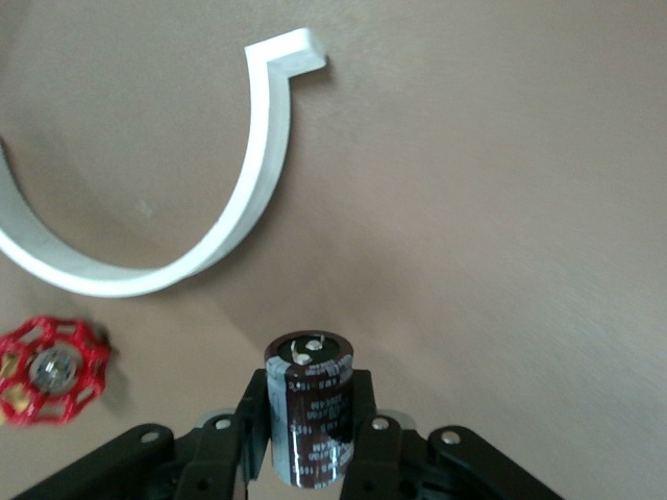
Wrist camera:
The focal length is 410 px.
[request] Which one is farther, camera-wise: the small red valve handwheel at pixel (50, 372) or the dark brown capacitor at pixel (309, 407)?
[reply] the small red valve handwheel
